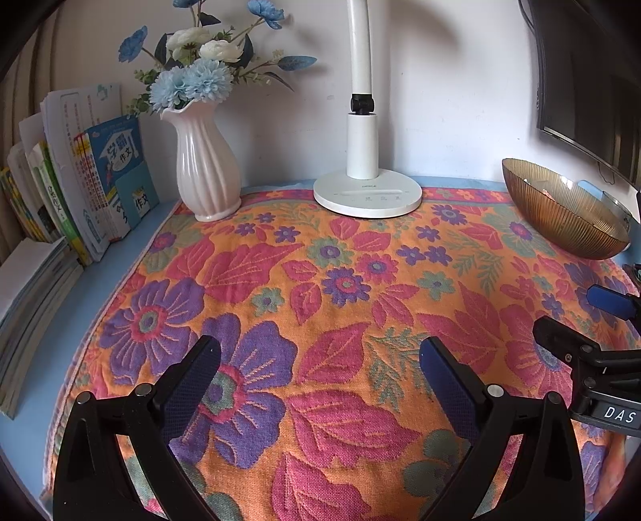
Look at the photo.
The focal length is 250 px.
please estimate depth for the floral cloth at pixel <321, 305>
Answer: Looks like 0.191 m.
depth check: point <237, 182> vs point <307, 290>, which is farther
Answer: Point <237, 182> lies farther out.
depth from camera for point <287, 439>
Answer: 0.113 m, roughly.
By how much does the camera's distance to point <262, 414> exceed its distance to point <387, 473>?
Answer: I'd say 0.033 m.
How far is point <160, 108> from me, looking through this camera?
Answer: Its depth is about 0.204 m.
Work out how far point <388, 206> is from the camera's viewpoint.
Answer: Roughly 0.284 m.
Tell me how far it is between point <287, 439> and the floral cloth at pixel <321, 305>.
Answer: My estimate is 0.105 m.
